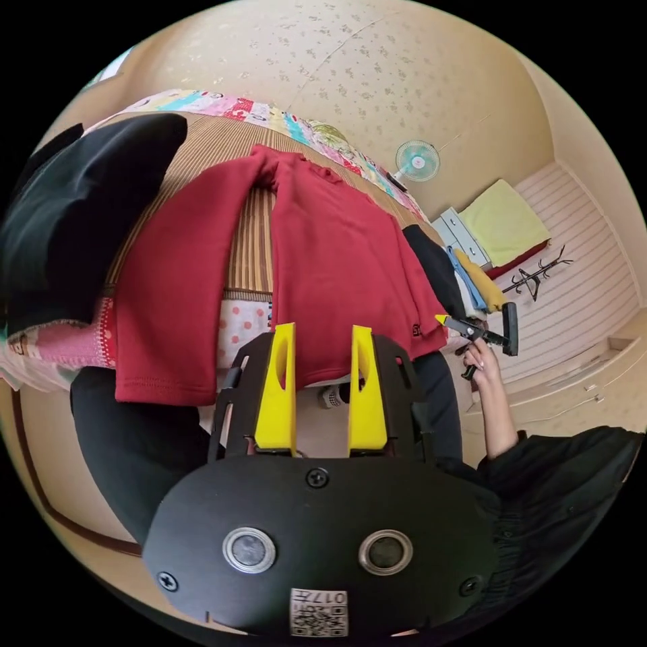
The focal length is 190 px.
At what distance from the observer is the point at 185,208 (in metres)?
0.213

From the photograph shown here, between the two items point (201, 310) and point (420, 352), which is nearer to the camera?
point (201, 310)

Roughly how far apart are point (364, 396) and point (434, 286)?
74.4 cm

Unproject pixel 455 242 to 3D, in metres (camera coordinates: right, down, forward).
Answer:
(1.892, -1.288, 2.218)

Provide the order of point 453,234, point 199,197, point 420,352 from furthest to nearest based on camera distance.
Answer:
point 453,234
point 420,352
point 199,197

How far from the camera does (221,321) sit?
23.5cm

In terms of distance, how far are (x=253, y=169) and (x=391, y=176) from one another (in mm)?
1963

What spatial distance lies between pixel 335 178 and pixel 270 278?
658 millimetres

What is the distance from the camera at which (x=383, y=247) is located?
0.571 m

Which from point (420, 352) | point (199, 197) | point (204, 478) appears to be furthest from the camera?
point (420, 352)

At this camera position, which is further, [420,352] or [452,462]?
[420,352]

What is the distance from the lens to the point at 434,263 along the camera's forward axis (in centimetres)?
72.1

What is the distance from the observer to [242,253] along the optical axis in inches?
11.22

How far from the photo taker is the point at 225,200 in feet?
0.861

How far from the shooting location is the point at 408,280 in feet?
1.844

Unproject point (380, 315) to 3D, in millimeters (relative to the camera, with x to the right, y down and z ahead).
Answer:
(119, -36, 407)

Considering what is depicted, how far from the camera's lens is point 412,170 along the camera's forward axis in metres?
1.389

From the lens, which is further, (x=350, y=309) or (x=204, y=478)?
(x=350, y=309)

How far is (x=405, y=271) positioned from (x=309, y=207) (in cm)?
35.7

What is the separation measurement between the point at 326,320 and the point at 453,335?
0.690 m

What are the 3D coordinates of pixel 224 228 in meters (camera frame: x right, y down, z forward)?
(-0.161, -0.164, 0.251)

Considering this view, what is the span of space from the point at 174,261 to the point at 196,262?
31 millimetres

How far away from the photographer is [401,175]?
1.542 metres
